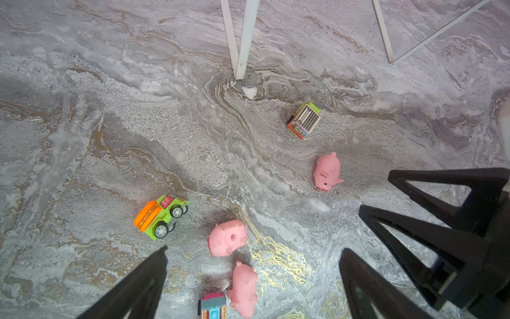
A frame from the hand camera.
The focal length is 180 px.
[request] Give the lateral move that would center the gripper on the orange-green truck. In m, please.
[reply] 0.097 to the left
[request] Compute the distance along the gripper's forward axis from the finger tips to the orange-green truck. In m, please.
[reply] 0.078
